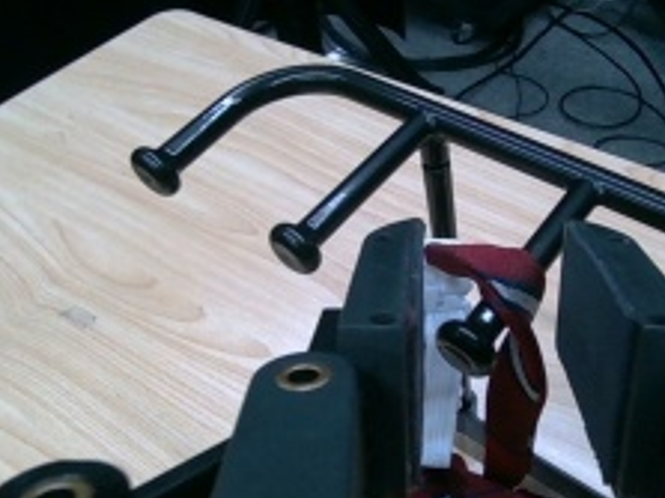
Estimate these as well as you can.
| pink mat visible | NO. |
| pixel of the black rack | x=526, y=159 |
